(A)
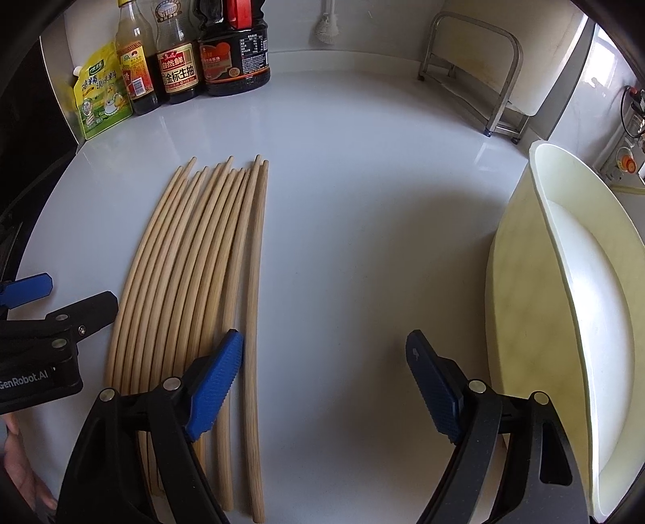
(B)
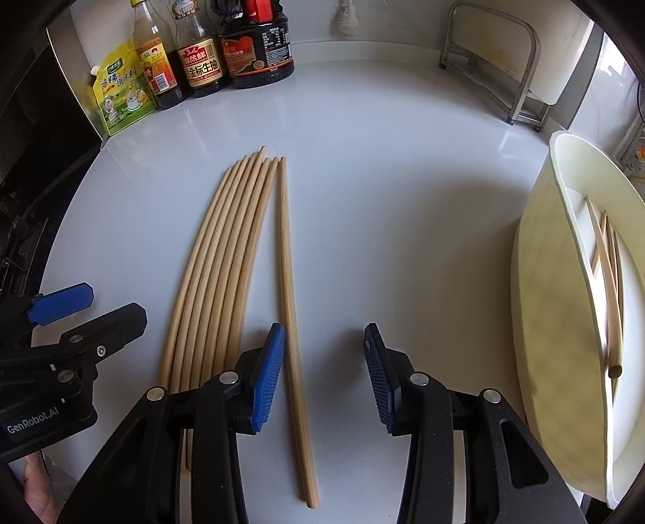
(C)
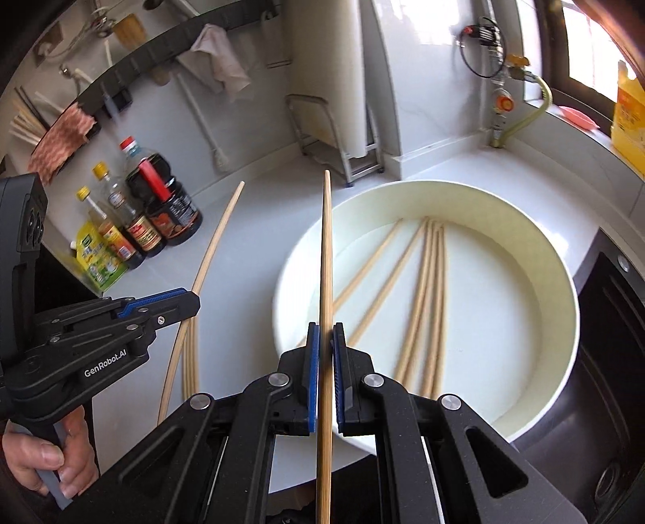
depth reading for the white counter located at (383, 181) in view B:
17.3cm.
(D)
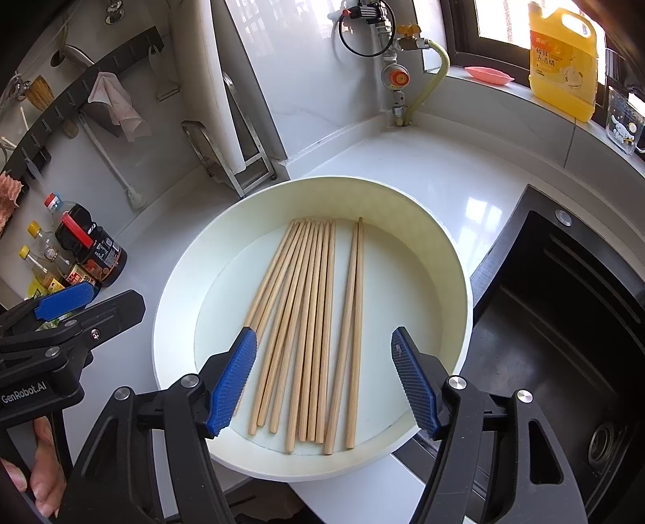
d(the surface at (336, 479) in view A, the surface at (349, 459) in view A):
1.3cm.
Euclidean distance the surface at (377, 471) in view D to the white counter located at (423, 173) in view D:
40.7cm.
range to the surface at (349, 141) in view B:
19.7cm.
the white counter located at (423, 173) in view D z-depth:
36.0cm.
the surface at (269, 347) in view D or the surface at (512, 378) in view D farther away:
The surface at (512, 378) in view D.
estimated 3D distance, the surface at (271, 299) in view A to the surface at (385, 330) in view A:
6.3cm.
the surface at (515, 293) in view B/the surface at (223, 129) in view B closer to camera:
The surface at (515, 293) in view B.
